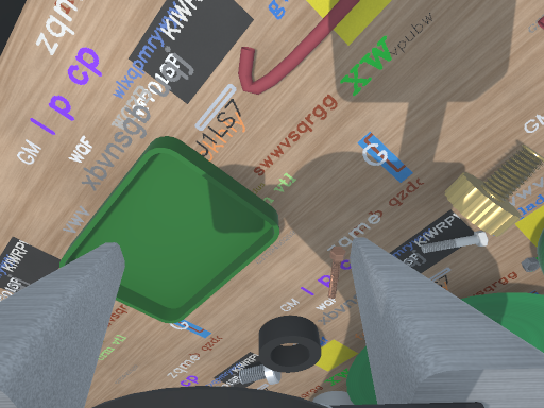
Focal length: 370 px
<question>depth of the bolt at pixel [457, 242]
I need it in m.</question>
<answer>Looks like 0.25 meters.</answer>
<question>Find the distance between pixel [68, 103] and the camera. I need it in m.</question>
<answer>Around 0.19 meters.</answer>
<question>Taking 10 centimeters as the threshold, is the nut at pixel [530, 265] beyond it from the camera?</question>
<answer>Yes.</answer>
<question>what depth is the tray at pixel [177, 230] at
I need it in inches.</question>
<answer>Around 9 inches.</answer>
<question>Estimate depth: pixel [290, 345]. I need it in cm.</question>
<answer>Somewhere near 32 centimeters.</answer>
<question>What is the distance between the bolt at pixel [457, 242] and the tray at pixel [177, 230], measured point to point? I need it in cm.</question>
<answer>About 19 centimeters, straight-line.</answer>
